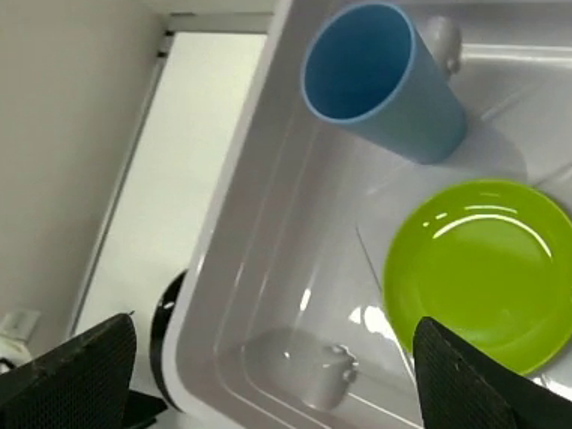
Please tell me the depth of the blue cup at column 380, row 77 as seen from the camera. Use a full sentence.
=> The blue cup at column 380, row 77 lies at roughly 455 millimetres from the camera.
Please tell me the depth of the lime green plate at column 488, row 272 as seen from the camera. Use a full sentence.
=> The lime green plate at column 488, row 272 lies at roughly 432 millimetres from the camera.
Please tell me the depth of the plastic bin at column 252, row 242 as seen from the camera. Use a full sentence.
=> The plastic bin at column 252, row 242 lies at roughly 494 millimetres from the camera.
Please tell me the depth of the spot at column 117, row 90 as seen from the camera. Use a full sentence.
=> The spot at column 117, row 90 lies at roughly 781 millimetres from the camera.
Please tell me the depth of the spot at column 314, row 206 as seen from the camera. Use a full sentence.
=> The spot at column 314, row 206 lies at roughly 525 millimetres from the camera.
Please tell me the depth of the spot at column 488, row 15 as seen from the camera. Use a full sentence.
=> The spot at column 488, row 15 lies at roughly 468 millimetres from the camera.
